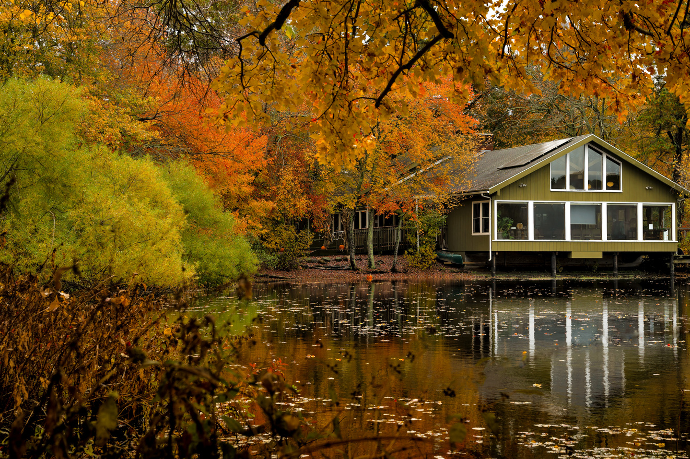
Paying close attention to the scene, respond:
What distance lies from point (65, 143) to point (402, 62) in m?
10.5

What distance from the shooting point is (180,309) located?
4.78 m

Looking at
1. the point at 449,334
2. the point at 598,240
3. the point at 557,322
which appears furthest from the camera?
the point at 598,240

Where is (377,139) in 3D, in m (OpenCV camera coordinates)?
(1.50, -4.11, 32.73)

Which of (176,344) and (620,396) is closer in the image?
(176,344)

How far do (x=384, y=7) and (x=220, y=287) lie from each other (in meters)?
19.1

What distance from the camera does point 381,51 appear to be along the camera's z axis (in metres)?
7.49

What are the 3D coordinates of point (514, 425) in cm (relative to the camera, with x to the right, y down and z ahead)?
(162, 188, 691)

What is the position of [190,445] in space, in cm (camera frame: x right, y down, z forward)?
(-56, 78, 262)

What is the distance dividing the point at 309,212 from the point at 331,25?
96.7 ft

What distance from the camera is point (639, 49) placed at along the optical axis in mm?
7354

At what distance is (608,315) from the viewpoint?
674 inches

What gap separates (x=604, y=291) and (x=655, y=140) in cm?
2397

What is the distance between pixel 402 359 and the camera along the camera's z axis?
10.4m

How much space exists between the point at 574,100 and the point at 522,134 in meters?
6.68

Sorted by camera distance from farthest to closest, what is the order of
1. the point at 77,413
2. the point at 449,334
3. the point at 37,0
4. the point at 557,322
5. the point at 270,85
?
the point at 37,0, the point at 557,322, the point at 449,334, the point at 270,85, the point at 77,413

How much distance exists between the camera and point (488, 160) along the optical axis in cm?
4096

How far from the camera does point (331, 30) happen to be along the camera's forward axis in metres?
7.23

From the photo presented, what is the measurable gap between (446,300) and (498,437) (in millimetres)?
14732

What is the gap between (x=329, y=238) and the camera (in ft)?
143

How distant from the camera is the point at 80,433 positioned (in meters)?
5.97

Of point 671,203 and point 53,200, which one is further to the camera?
point 671,203

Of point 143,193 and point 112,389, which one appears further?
point 143,193
